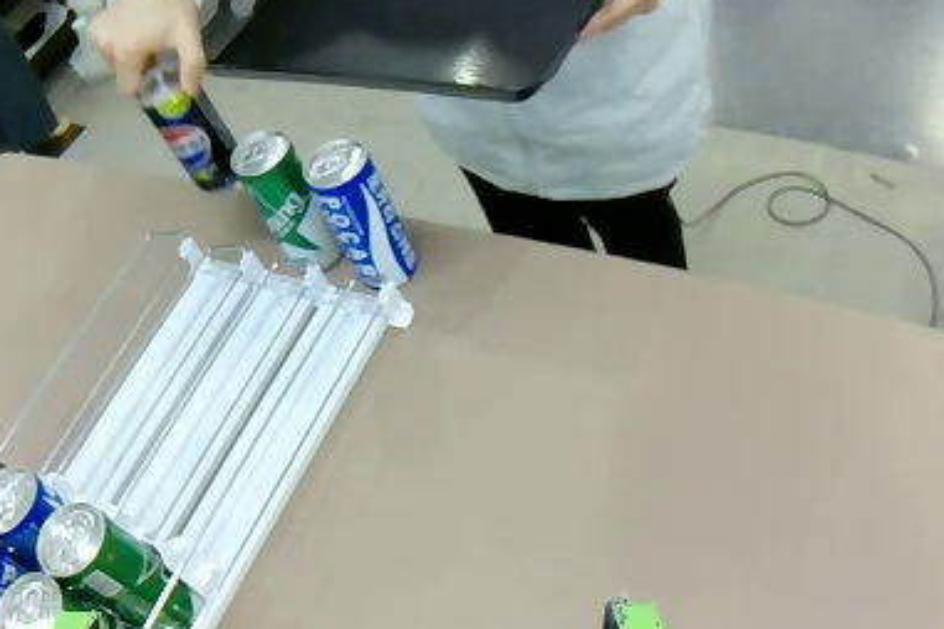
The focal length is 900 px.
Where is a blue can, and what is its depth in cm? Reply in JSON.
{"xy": [350, 189], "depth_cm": 67.4}
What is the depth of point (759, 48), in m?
1.94
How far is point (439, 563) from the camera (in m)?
0.63
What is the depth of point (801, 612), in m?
0.48
